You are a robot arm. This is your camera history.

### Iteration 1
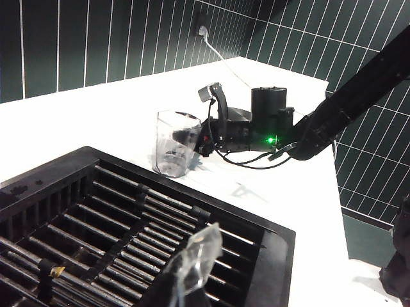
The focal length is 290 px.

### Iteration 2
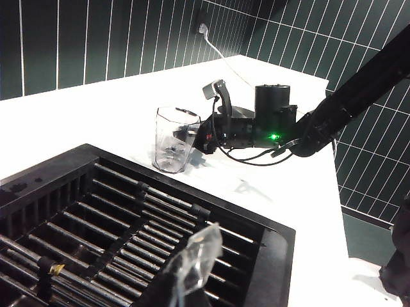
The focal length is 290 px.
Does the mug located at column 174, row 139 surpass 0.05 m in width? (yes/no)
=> Yes.
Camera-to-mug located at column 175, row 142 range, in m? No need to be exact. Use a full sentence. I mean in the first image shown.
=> The camera is 0.48 m from the mug located at column 175, row 142.
